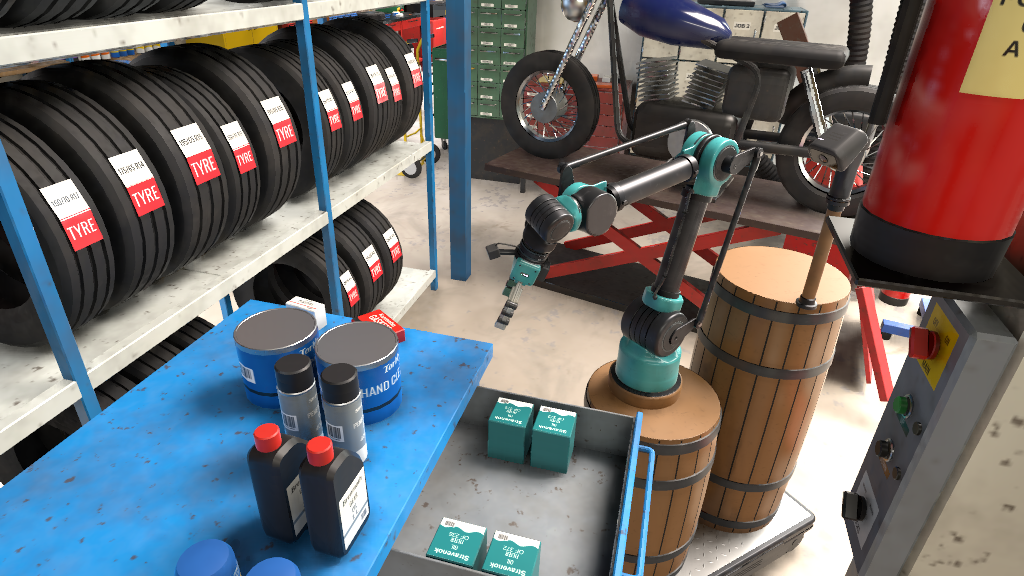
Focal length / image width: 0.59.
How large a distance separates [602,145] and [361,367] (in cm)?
396.8

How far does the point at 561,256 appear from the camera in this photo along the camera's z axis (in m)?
4.009

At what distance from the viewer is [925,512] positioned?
83.2 cm

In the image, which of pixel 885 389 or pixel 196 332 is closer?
pixel 196 332

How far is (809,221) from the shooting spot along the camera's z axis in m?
2.882

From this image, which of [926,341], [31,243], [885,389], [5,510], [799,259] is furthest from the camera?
[885,389]

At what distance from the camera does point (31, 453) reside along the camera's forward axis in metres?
1.931

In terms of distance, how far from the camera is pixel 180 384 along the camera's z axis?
1.318 m

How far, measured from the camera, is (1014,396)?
72.6 centimetres

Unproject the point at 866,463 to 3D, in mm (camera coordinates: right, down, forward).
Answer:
(552, 273, 954)

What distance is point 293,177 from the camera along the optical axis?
2.098 metres

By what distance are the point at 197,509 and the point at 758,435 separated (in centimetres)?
144.8

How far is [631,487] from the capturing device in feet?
3.836

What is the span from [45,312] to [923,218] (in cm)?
158.5

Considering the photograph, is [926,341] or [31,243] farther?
[31,243]

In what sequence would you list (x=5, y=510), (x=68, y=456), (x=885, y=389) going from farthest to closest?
1. (x=885, y=389)
2. (x=68, y=456)
3. (x=5, y=510)

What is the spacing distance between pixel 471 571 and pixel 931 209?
838mm

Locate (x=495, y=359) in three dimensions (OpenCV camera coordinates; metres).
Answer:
(-0.082, 0.357, 3.061)

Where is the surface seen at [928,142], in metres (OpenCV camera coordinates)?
(0.439, -0.153, 0.646)

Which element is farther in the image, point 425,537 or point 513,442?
point 513,442

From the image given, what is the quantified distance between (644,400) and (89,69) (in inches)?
65.69

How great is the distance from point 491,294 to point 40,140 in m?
2.490

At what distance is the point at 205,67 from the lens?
6.099 ft
